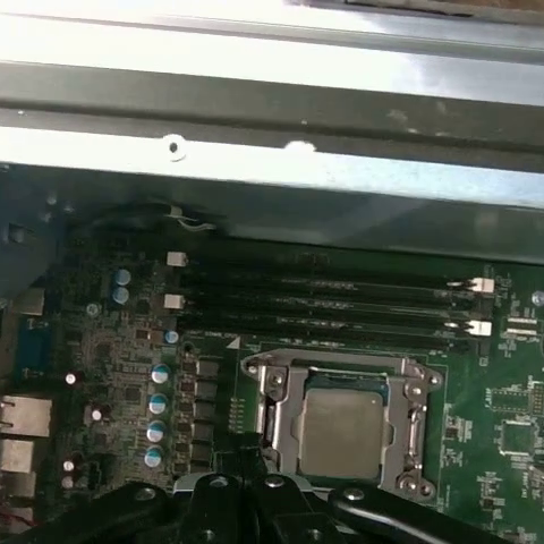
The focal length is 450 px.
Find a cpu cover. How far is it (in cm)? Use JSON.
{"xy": [339, 367], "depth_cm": 22.6}
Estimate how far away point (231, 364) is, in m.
0.228
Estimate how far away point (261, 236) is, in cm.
22.3
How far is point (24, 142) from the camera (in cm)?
8.2
